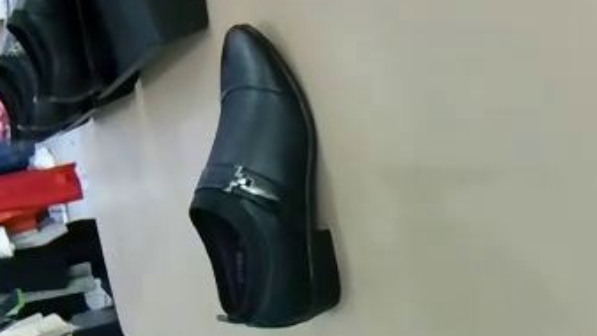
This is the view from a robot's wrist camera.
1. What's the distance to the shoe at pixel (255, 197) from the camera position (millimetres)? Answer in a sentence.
Relative to the camera, the shoe at pixel (255, 197) sits at a depth of 512 mm.
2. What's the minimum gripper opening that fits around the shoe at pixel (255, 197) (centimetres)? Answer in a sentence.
The physical width of the shoe at pixel (255, 197) comes out to 9.9 cm.
